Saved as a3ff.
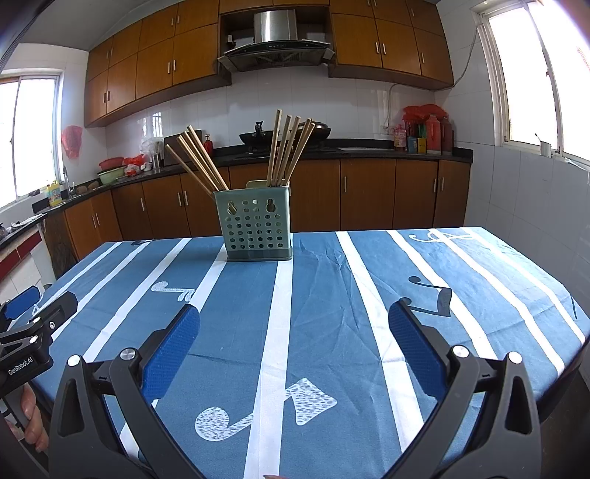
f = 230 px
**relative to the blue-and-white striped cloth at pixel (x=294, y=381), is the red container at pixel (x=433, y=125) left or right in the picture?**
right

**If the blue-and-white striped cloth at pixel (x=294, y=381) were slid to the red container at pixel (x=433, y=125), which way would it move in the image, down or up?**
up

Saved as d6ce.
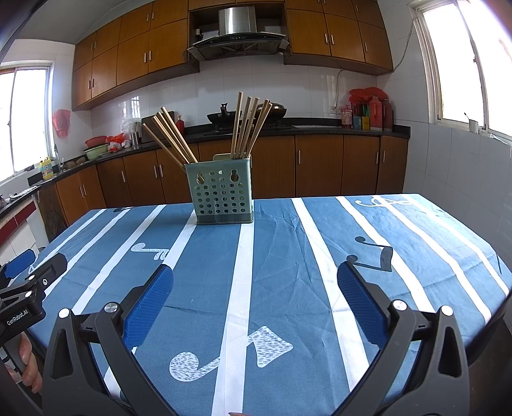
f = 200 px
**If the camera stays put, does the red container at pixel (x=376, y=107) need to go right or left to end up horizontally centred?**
left

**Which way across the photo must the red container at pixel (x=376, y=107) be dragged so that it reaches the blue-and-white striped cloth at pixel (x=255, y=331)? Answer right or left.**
left

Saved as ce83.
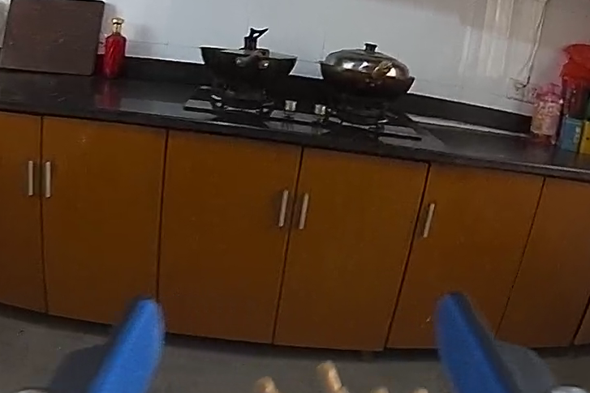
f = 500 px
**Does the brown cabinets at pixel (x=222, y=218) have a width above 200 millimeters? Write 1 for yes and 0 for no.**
1

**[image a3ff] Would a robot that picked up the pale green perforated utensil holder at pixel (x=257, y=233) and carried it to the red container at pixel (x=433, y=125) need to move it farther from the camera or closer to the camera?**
farther

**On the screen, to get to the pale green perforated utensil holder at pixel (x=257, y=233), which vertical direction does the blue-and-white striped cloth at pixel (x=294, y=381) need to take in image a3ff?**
up

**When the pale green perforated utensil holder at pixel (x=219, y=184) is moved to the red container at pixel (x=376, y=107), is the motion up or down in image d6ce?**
up

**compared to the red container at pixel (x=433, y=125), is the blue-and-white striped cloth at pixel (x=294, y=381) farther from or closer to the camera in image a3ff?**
closer

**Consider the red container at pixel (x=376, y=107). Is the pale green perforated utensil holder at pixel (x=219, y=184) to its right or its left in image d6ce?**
left

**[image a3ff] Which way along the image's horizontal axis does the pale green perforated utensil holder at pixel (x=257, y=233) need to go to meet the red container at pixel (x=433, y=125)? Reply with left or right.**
right

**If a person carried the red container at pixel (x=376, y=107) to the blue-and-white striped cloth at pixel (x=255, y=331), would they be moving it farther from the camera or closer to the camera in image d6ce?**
closer

